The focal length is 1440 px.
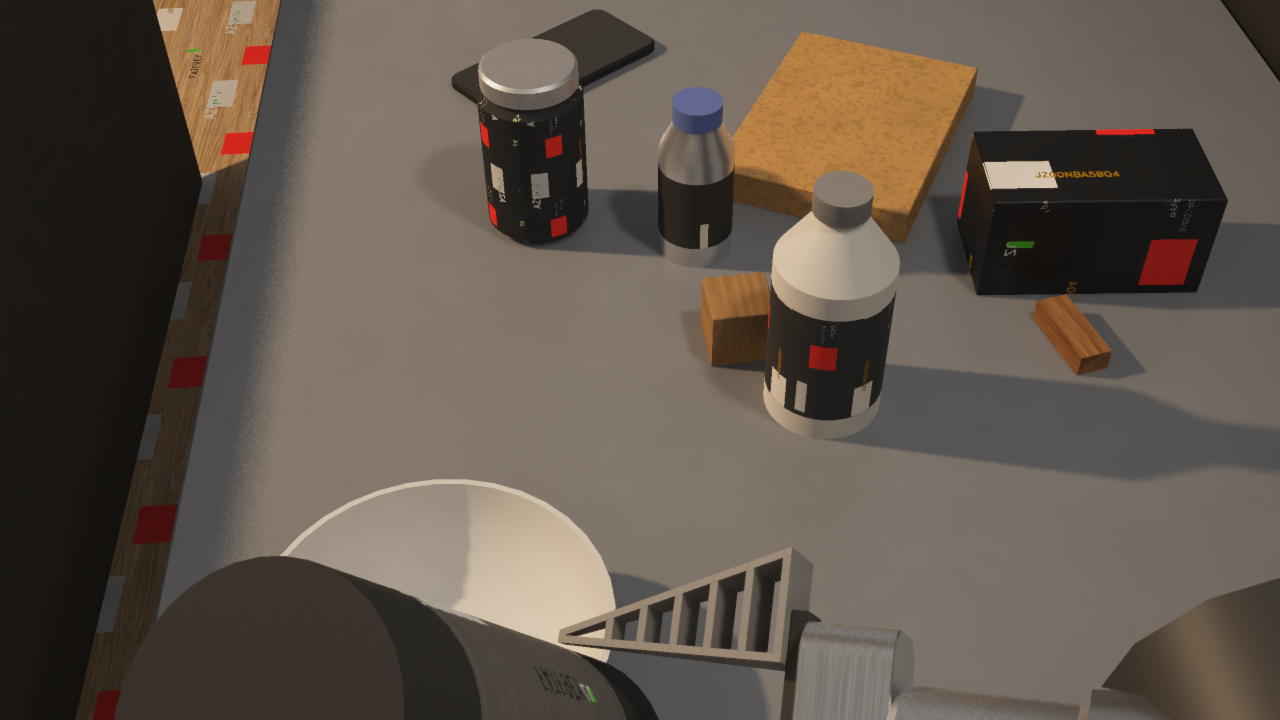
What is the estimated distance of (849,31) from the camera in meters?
1.101

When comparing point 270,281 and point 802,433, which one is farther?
point 270,281

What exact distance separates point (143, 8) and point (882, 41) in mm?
1033

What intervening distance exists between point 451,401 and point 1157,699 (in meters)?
0.503

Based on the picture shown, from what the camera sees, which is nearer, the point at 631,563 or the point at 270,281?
the point at 631,563

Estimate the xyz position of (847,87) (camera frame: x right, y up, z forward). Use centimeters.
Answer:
(14.5, 19.0, 100.2)

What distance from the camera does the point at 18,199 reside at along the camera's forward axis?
4.264 feet

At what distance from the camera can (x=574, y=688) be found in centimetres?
41.9

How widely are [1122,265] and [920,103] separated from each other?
0.198 metres

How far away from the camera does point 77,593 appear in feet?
4.557

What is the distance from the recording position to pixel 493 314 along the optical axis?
2.857ft

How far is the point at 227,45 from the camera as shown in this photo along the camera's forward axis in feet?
7.308

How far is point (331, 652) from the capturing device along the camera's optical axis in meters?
0.323

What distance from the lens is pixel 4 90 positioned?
4.207 ft

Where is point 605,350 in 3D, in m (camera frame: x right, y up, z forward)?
(-0.020, 0.006, 0.847)

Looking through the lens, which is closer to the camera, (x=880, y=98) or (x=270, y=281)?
(x=270, y=281)

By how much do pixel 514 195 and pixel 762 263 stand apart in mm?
161
